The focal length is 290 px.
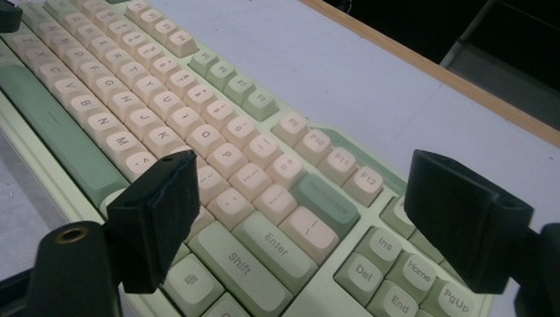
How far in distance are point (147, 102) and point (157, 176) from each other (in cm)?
12.2

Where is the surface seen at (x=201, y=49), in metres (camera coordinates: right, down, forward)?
(-0.058, -0.081, 0.212)

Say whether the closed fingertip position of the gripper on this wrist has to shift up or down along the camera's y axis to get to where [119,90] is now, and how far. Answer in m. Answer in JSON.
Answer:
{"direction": "up", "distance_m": 0.049}

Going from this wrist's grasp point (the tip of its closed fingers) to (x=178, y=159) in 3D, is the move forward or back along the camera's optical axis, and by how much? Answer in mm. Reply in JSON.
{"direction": "back", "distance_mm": 24}

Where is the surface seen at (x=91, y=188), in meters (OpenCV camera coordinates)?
(-0.089, 0.014, 0.135)

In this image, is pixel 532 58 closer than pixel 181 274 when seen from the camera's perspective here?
No

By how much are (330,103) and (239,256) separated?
18.4cm

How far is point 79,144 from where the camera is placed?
149 millimetres

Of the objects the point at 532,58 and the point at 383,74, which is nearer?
the point at 383,74

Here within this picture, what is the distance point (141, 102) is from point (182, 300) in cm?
11.9

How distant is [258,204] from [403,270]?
0.077 m

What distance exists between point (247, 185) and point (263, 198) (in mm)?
11

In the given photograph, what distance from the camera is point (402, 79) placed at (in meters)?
0.331

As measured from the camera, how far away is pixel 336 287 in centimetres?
13.3

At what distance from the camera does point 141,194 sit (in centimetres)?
6.8

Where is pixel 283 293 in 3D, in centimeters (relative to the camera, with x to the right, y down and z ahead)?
(0.2, 5.7, 12.1)

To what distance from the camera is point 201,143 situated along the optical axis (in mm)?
165

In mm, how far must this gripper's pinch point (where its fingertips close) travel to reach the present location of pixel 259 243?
43

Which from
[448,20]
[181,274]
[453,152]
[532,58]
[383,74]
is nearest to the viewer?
[181,274]

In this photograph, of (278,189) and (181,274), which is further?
(278,189)

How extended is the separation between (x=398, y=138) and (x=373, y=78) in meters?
0.091

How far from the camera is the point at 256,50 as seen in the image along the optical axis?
304 mm

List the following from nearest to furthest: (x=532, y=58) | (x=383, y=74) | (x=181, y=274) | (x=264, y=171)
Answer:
(x=181, y=274) < (x=264, y=171) < (x=383, y=74) < (x=532, y=58)

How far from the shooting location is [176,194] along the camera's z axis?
3.14 inches

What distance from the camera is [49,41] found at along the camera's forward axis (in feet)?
0.649

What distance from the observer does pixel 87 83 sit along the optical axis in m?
0.182

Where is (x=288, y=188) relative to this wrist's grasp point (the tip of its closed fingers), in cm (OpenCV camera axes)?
(-0.4, 1.0, 4.5)
